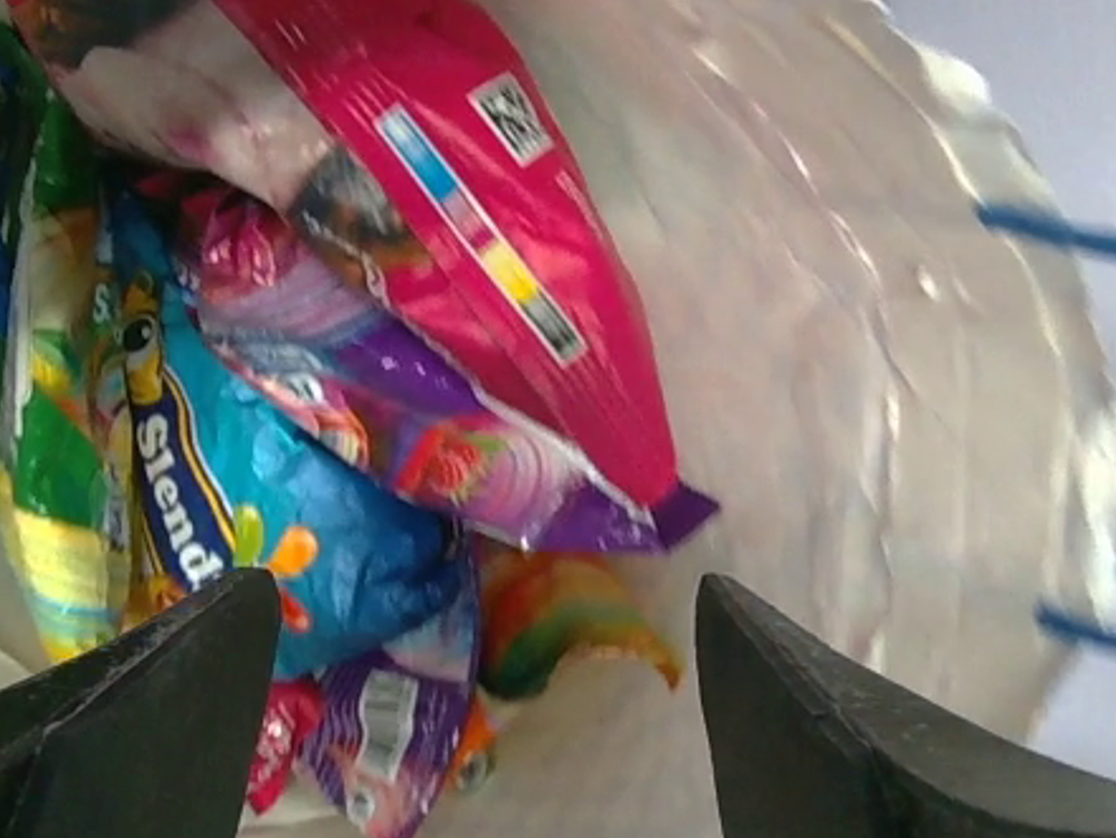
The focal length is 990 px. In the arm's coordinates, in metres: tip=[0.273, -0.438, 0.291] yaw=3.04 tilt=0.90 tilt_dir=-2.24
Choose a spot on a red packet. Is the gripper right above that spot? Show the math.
Red packet: pixel (380, 143)
Spot straight below the gripper: (249, 485)
Offset right in the image ≈ -0.003 m
Offset up in the image ≈ 0.073 m
Image right, in the arm's axes = (cos(yaw), sin(yaw)) = (cos(3.04), sin(3.04)) = (-0.995, 0.101)
Image up, in the arm's axes = (-sin(yaw), cos(yaw)) = (-0.101, -0.995)
Move = offset right · image right + offset up · image up = -0.003 · (-0.995, 0.101) + 0.073 · (-0.101, -0.995) = (-0.004, -0.073) m
Goal = tip + move = (0.273, -0.438) + (-0.004, -0.073) = (0.269, -0.511) m
Length of the move = √((-0.004)² + (-0.073)²) = 0.073 m
Lined up (within 0.02 m)? 0.073 ≥ 0.02, so no
